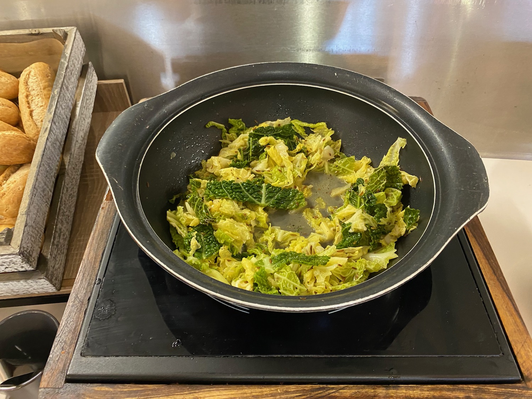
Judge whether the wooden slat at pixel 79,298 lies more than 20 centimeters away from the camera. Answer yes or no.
Yes.
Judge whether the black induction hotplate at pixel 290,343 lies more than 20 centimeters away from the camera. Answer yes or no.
Yes.
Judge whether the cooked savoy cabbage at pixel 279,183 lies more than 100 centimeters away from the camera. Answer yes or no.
No.
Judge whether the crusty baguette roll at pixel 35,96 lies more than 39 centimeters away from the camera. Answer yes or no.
Yes.
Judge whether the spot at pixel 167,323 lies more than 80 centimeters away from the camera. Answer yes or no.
No.
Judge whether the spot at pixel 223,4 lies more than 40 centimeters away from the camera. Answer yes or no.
Yes.
